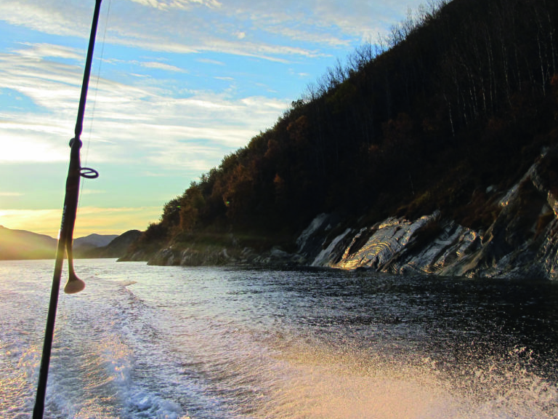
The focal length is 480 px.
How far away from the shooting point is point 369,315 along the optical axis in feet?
60.3

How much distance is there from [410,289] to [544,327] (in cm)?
1224

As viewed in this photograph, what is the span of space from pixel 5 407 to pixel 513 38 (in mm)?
60529

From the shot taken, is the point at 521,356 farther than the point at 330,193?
No

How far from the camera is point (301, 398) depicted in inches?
366

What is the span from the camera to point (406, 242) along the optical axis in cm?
4219

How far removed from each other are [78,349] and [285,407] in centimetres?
820

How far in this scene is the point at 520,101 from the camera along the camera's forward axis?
47164 mm

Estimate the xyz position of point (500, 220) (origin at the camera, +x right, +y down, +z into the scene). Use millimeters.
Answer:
(15838, 802, 33639)

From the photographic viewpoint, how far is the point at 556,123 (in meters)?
40.0

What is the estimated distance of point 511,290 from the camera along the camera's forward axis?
76.1 feet

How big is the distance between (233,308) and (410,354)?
11272 millimetres

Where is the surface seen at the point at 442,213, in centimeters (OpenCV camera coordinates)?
(1454, 35, 4214)

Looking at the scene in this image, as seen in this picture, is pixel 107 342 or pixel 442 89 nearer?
pixel 107 342

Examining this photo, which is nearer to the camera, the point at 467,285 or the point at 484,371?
the point at 484,371

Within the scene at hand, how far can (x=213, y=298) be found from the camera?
26.2m

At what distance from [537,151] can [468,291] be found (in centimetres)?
2072

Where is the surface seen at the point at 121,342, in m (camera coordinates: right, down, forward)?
(-4.97, 4.20, 15.32)

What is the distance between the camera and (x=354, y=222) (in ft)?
199

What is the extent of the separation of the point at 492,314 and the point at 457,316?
122cm

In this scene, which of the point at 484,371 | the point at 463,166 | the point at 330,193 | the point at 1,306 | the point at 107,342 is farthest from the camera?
the point at 330,193

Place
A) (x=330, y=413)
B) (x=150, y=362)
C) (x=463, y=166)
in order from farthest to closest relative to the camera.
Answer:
(x=463, y=166), (x=150, y=362), (x=330, y=413)

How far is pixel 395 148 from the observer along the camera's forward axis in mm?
65759
